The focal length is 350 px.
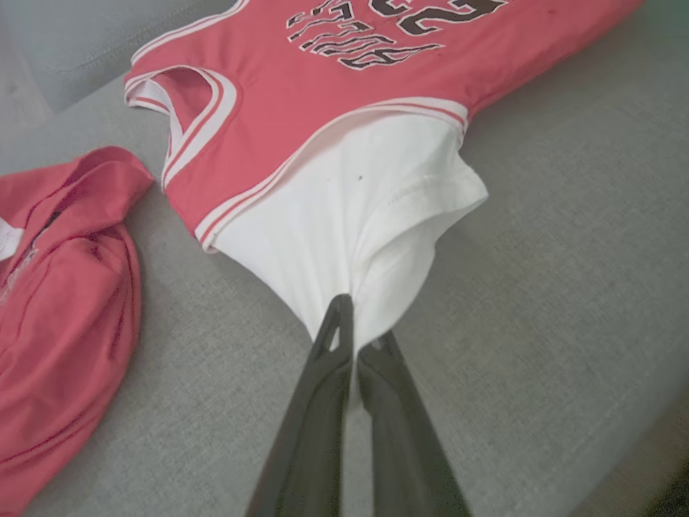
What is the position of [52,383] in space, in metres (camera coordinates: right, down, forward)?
(-0.136, 0.058, 0.160)

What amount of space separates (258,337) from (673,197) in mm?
259

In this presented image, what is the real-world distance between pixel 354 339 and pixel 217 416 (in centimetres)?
12.3

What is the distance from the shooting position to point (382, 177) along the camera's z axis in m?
0.146

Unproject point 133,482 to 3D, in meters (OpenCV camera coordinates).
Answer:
(-0.103, 0.109, 0.165)

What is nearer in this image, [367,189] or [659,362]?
[367,189]

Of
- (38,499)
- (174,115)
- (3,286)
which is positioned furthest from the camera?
(174,115)

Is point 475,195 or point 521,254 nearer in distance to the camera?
point 475,195

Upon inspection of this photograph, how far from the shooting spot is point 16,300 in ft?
0.571

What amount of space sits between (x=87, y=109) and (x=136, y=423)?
0.294 metres

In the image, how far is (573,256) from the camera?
19.1cm

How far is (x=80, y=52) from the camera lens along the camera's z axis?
45.0 cm

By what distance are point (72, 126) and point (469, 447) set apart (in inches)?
15.56

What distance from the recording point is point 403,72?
0.227 m

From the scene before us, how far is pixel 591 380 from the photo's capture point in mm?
171

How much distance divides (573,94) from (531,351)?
0.180m

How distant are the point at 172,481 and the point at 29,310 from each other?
10.9 cm

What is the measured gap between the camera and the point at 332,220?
140 millimetres

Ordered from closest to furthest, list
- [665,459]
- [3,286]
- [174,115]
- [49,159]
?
1. [3,286]
2. [174,115]
3. [49,159]
4. [665,459]

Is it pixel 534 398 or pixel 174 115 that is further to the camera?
pixel 174 115

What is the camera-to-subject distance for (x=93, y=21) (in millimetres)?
458

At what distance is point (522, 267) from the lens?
0.625ft

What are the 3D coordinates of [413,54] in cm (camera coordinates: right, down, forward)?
(4.7, -13.8, 24.0)
